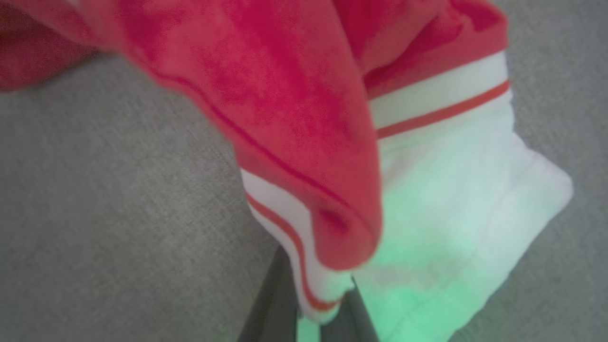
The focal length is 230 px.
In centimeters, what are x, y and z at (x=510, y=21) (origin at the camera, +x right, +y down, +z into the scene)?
(10.0, -7.1, 10.5)

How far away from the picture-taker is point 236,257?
3.77 inches

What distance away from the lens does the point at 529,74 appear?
0.107 metres

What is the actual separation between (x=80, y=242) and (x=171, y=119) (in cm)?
6.5

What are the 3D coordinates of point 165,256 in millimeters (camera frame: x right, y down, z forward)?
(-57, 36, 95)

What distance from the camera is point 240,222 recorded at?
0.095 metres

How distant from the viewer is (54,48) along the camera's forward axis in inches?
3.36

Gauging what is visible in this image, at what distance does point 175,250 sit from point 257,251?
0.110ft

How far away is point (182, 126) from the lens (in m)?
0.092

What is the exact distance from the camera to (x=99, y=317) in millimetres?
97

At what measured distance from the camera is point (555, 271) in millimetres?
99

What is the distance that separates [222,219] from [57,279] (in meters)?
0.080

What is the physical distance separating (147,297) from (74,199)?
0.167ft

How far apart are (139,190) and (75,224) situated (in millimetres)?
33

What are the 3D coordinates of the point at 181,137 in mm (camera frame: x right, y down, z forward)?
(-49, -13, 92)

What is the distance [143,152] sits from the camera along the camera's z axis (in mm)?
91

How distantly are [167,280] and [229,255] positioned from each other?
0.094ft

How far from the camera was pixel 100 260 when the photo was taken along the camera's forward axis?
0.094m
